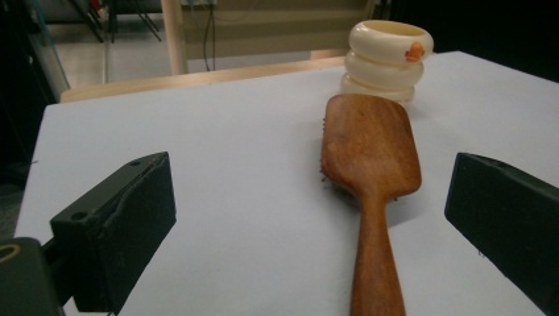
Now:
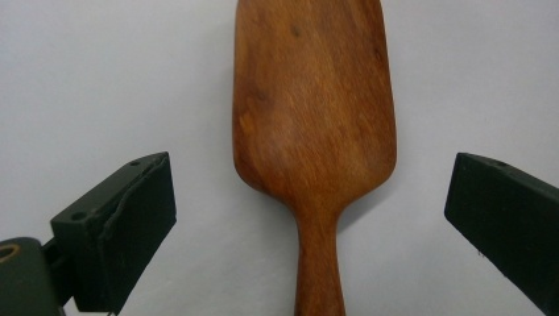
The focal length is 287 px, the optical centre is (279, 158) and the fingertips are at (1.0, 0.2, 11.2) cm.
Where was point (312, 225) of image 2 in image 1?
[371, 199]
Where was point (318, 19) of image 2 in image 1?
[374, 110]
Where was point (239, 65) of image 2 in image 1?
[328, 124]
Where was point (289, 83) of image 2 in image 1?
[358, 133]
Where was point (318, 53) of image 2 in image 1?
[374, 123]
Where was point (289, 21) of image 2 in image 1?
[358, 109]
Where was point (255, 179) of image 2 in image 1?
[335, 173]
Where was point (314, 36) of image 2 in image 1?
[372, 116]
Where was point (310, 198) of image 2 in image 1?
[370, 184]
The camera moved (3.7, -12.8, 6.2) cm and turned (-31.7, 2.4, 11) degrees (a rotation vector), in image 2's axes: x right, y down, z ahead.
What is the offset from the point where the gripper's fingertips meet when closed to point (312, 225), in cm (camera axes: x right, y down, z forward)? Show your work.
In image 1: (371, 199)
Lens distortion: small
Corrected for the turn = (371, 199) rotated by (31.7, -2.4, -11) degrees = (356, 15)
Parallax in y = 15 - 225 = -210 px
Pixels from centre = 15 - 158 = -143 px
Depth = (focal length · move down - pixels from centre · move ahead) / parallax = (287 · (-12.8) - (-143) · 6.2) / (-210) = (-3673.6 - (-886.6)) / (-210) = -2787 / (-210) = 13.3 cm
Right of the camera = (x - centre x) · depth / focal length = (312 - 279) · 13.3 / 287 = 1.5 cm
Down from the camera = (y - centre y) · depth / focal length = (225 - 158) · 13.3 / 287 = 3.1 cm
Offset = (right, down, depth) - fingertips = (1.5, 3.1, 13.3) - (1.0, 0.2, 11.2) = (0.5, 2.9, 2.1) cm
Between the fingers? no
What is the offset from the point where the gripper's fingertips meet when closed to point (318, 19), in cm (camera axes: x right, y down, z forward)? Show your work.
In image 1: (374, 110)
Lens distortion: small
Corrected for the turn = (374, 110) rotated by (31.7, -2.4, -11) degrees = (357, -115)
Parallax in y = -115 - 19 = -134 px
Pixels from centre = -115 - 158 = -273 px
Depth = (focal length · move down - pixels from centre · move ahead) / parallax = (287 · (-12.8) - (-273) · 6.2) / (-134) = (-3673.6 - (-1692.6)) / (-134) = -1981 / (-134) = 14.8 cm
Right of the camera = (x - centre x) · depth / focal length = (318 - 279) · 14.8 / 287 = 2.0 cm
Down from the camera = (y - centre y) · depth / focal length = (19 - 158) · 14.8 / 287 = -7.2 cm
Offset = (right, down, depth) - fingertips = (2.0, -7.2, 14.8) - (1.0, 0.2, 11.2) = (1.0, -7.4, 3.6) cm
Between the fingers? no
